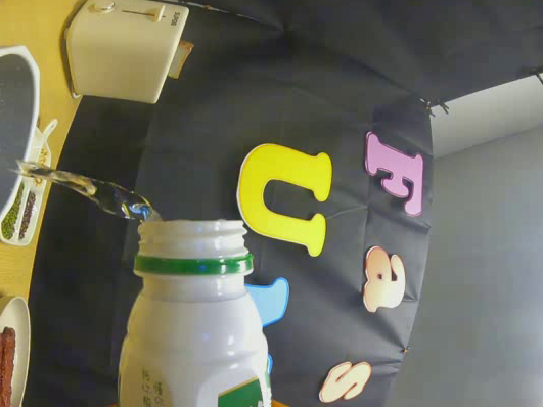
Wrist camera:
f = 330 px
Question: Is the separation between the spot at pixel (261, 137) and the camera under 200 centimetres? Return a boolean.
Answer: true

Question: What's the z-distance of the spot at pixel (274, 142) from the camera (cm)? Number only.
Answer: 86

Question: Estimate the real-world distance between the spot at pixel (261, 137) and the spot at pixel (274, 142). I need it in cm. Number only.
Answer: 4

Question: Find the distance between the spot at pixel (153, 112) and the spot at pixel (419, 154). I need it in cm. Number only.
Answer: 92

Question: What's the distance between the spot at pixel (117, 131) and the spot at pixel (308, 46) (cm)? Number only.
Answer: 61

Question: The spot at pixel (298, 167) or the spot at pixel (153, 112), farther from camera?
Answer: spot at pixel (298, 167)

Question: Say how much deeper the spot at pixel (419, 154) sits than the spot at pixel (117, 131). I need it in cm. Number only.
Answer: 47

